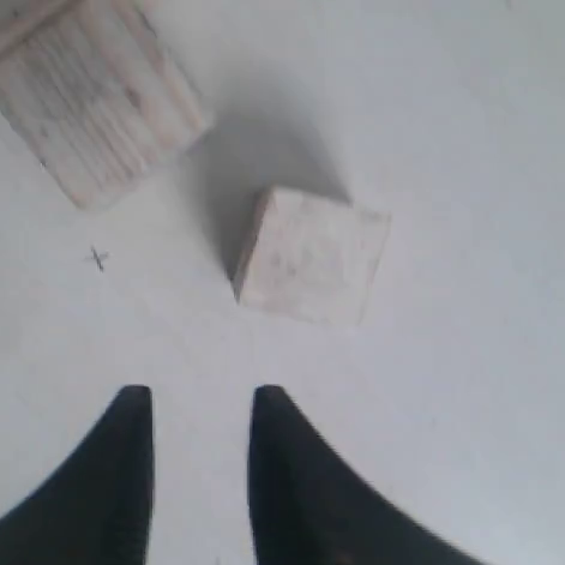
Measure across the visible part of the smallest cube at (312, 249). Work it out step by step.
Real size ≈ 3.8 cm
Opposite edges: (293, 317), (327, 198)
Size in pixels = √((327 - 293)² + (317 - 198)²) = 124 px
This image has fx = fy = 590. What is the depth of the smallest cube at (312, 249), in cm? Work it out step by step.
Depth = focal length · real size / size in pixels = 590 · 3.8 / 124 = 18.1 cm
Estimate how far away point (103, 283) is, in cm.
22.5
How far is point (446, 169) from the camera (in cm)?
21.8
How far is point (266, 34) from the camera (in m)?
0.212
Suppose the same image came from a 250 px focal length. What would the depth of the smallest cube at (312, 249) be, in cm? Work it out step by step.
Depth = focal length · real size / size in pixels = 250 · 3.8 / 124 = 7.7 cm
